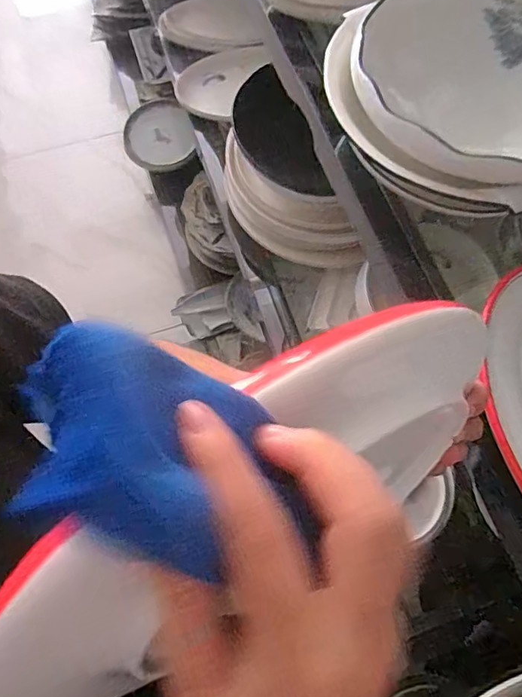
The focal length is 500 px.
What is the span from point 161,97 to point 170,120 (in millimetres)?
177

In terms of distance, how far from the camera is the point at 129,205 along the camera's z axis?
201.4 cm

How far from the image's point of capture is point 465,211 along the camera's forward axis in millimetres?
520

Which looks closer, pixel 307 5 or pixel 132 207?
pixel 307 5

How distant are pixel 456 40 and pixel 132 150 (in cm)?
131.5

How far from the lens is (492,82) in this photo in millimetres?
586

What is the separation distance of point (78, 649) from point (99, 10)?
7.373 feet

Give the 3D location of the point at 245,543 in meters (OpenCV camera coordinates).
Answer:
(-0.004, 0.055, 0.142)

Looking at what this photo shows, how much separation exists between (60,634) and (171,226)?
175.8 cm

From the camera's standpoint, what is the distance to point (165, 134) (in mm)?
1610

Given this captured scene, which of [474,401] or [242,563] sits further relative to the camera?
[474,401]

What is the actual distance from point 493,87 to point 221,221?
90.3 cm

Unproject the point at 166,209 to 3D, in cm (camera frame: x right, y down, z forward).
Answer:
(-34.3, -50.3, 178.8)

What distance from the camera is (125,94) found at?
2.205 metres

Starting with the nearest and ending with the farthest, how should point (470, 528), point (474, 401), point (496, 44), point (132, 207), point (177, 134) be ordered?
1. point (474, 401)
2. point (496, 44)
3. point (470, 528)
4. point (177, 134)
5. point (132, 207)

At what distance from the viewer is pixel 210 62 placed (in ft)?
3.702

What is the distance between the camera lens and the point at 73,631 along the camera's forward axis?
18.1 centimetres

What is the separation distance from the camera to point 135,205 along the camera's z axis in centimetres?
201.2

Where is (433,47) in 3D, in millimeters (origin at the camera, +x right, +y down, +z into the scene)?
(202, -353, 583)

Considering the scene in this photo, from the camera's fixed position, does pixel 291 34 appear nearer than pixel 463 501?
Yes

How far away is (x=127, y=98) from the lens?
7.194ft

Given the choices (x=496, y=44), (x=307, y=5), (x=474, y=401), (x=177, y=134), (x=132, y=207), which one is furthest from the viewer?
(x=132, y=207)

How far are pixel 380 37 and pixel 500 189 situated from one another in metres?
0.227
